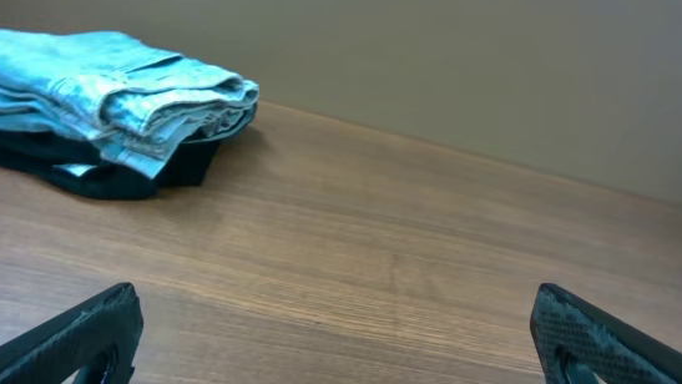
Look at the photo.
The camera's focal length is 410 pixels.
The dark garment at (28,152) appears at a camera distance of 34 centimetres.
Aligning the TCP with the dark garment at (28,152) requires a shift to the left.
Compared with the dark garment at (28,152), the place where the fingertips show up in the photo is lower.
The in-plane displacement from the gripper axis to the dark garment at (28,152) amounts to 27 centimetres to the left and 7 centimetres down.
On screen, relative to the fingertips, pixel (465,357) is lower.
